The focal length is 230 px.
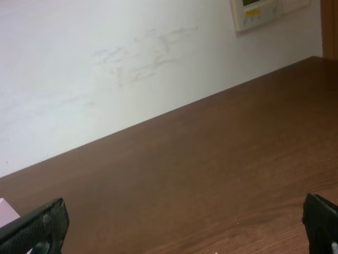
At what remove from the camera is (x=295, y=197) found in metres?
0.279

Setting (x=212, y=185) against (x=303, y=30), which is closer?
(x=212, y=185)

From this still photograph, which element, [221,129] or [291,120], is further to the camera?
[221,129]

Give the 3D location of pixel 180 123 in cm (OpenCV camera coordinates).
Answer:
(2.9, -0.8, 55.2)

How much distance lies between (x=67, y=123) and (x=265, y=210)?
50.9cm

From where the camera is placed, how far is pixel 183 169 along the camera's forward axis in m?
0.400

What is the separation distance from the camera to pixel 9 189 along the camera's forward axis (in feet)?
1.768

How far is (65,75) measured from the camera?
54.9cm

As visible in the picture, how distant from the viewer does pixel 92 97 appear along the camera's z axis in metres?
0.583

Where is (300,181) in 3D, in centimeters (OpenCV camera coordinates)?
(17.5, 7.3, 29.7)

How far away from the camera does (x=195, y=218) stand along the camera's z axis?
11.94 inches

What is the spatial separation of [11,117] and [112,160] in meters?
0.280

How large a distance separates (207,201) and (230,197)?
3.3 cm

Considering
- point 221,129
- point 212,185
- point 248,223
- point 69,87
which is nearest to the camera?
point 248,223

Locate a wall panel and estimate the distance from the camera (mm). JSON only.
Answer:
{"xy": [262, 10], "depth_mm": 570}

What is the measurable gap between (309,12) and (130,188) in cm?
65.3

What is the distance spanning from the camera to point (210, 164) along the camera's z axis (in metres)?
0.389

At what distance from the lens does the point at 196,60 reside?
0.601 metres
